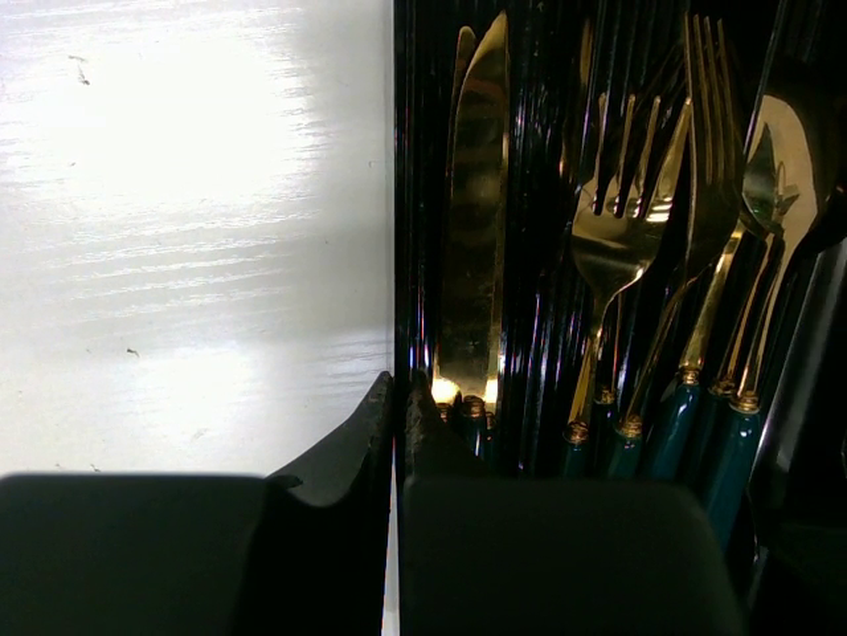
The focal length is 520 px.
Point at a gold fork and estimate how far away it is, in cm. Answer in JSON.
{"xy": [616, 235], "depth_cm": 14.5}
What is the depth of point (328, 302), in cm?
16.4
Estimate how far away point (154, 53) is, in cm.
13.3
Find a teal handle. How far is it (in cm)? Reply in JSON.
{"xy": [668, 433], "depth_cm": 16.5}
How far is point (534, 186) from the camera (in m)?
0.148
